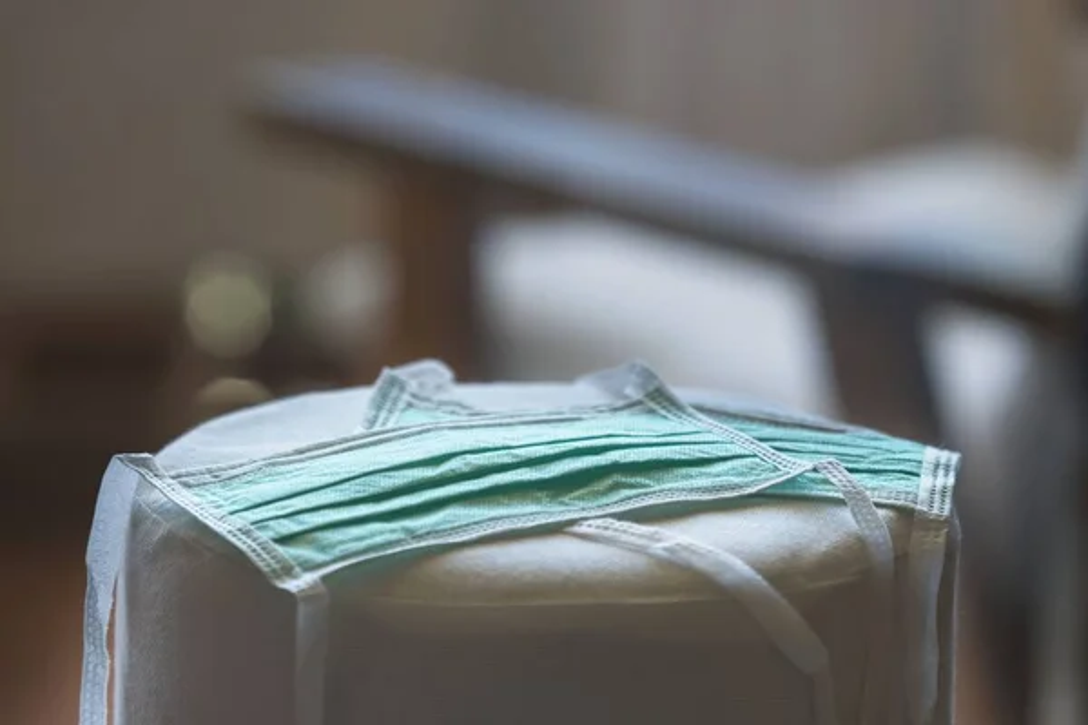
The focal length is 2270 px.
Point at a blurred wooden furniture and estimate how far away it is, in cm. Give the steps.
Pixel: (637, 183)
Endpoints: (252, 104), (1065, 328)
Size in pixels = √((1065 − 252)² + (328 − 104)²) = 843 px
Real size ≈ 55.0 cm
Depth = focal length × real size ÷ size in pixels = 2270 × 55.0 ÷ 843 = 148.1 cm
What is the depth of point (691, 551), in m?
0.867
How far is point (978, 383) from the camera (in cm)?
143.5
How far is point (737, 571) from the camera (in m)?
0.864
